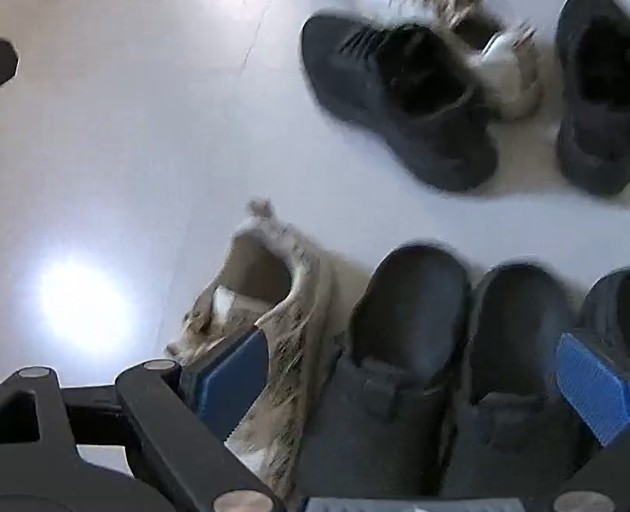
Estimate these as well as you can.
Does the camera see the spot at pixel (114, 21) from a shorter distance than the spot at pixel (490, 219)?
no

Need to know if the spot at pixel (610, 463) is further from the camera than the spot at pixel (467, 161).
no

how far apart the spot at pixel (610, 463) and the spot at pixel (490, 219)
Tell me briefly.
Approximately 20.8 inches.

what is distance of the spot at pixel (321, 335) to the camera
Answer in a sentence.
The spot at pixel (321, 335) sits about 21.7 inches away.

